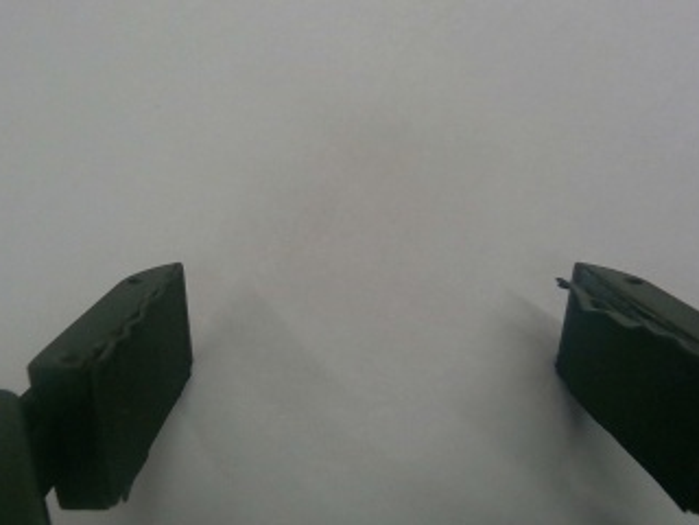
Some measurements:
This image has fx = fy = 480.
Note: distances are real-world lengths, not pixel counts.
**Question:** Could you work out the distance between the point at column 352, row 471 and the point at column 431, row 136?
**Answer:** 8.8 cm.

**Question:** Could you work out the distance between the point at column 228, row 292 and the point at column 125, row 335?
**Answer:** 4.7 cm.

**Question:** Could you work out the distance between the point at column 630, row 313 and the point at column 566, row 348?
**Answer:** 2.0 cm.

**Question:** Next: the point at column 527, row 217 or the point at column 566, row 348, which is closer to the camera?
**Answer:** The point at column 566, row 348.

